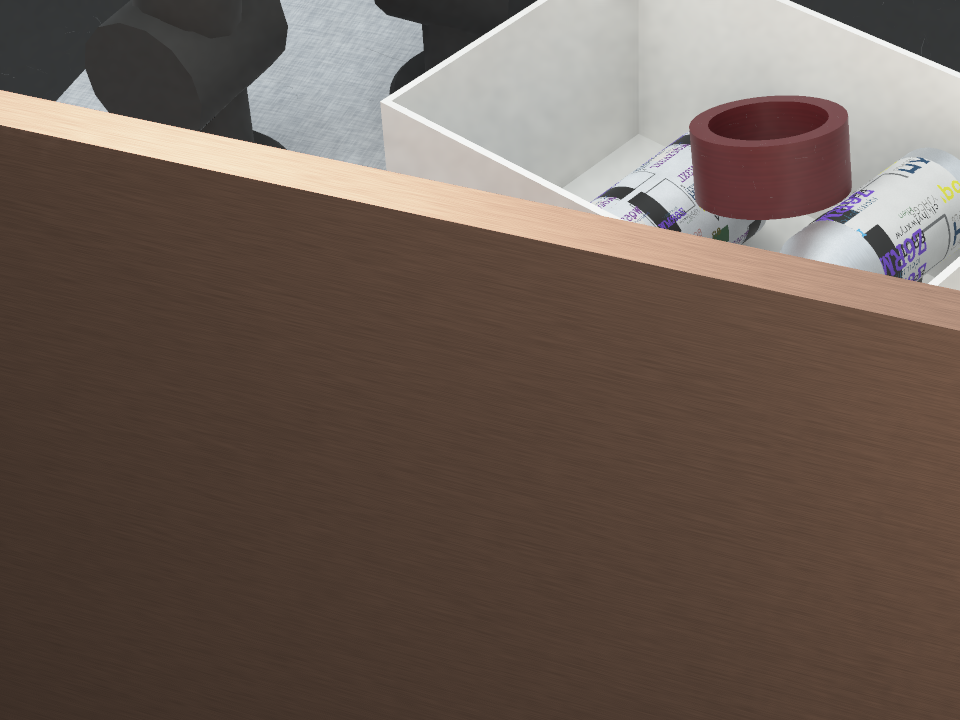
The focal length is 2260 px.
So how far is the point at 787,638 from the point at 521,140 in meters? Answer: 0.78
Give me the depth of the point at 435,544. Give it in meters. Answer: 0.91
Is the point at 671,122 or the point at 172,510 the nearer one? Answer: point at 172,510
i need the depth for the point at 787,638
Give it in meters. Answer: 0.87
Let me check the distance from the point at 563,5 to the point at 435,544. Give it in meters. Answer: 0.73
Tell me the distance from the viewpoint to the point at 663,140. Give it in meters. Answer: 1.69
